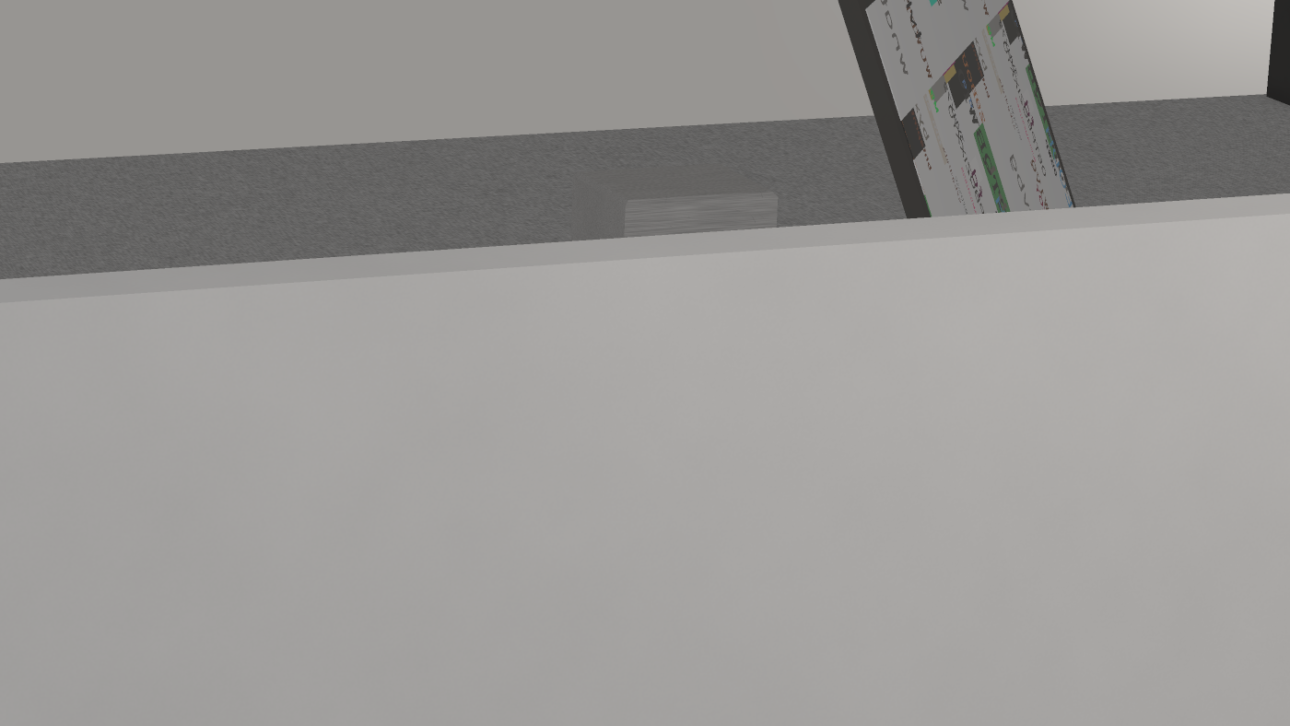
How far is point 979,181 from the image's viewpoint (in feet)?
5.660

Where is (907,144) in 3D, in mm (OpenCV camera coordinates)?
(111, -93, 1612)

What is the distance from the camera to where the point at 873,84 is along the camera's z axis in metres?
1.601

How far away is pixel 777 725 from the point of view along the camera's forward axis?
0.966 meters

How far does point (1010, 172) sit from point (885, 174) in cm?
448.4

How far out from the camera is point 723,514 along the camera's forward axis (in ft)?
3.096

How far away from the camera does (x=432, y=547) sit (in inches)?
35.97

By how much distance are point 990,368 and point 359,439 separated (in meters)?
0.169

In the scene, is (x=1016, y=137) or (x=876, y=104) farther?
(x=1016, y=137)

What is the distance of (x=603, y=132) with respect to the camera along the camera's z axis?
21.289ft

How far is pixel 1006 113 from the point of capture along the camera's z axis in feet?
5.967

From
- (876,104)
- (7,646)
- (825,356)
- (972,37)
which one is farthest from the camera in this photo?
(972,37)

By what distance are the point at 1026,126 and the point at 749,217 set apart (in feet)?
4.000

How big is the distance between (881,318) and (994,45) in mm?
904

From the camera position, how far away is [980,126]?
175.7 cm

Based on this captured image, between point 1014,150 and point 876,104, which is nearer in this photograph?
point 876,104

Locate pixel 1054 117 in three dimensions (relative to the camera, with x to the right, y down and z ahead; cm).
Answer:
(72.6, -43.5, 675.3)

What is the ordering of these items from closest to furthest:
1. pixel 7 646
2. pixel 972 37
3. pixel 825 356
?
pixel 7 646, pixel 825 356, pixel 972 37

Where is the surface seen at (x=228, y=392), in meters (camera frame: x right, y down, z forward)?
(-0.096, 0.007, 0.881)

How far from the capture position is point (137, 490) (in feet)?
2.884

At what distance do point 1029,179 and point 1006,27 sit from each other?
0.285ft

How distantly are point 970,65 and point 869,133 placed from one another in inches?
189.35
